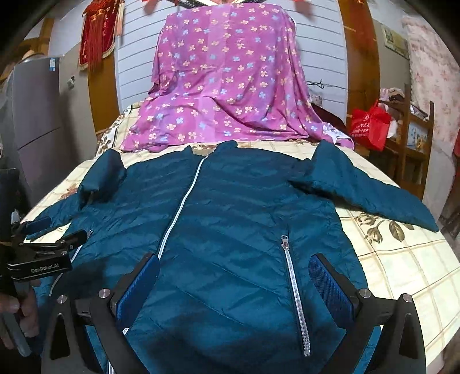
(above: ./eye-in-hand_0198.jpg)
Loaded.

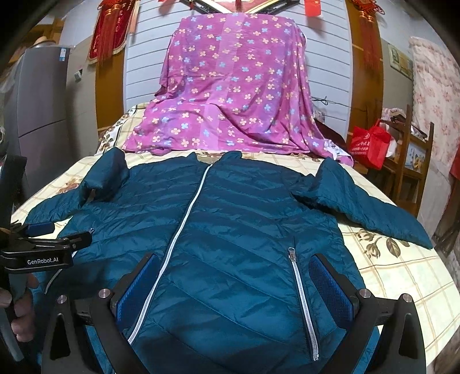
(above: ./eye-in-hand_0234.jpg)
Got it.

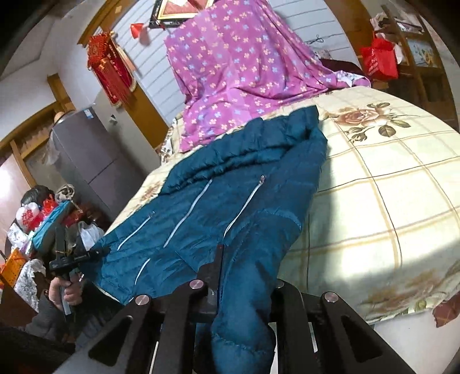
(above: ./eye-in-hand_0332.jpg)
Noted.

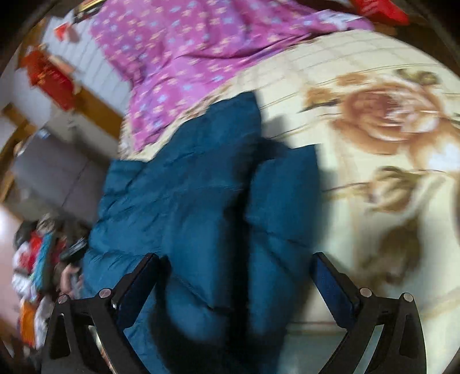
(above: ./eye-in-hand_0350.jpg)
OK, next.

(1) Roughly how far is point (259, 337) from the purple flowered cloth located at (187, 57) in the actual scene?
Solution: ~101.5 centimetres.
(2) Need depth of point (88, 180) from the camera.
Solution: ~124.1 centimetres.
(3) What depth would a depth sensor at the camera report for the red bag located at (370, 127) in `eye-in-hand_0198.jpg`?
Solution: ~78.5 centimetres.
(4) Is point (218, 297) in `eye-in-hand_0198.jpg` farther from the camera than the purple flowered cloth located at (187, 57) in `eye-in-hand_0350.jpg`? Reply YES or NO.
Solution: NO.
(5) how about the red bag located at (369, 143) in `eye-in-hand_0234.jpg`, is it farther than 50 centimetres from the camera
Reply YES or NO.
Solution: YES.
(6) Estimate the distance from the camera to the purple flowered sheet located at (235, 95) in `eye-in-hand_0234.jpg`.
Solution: ~92.6 centimetres.
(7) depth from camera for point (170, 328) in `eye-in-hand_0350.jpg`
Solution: ~8.1 centimetres.
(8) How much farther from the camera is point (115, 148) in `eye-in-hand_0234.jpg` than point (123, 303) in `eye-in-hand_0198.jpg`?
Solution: 37.1 centimetres.
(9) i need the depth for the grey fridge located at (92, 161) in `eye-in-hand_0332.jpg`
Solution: ~123.9 centimetres.
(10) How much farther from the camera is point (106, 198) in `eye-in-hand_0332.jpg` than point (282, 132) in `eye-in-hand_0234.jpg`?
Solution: 35.7 centimetres.
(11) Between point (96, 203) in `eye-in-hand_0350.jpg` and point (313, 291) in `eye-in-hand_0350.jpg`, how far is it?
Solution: ~176.2 centimetres.
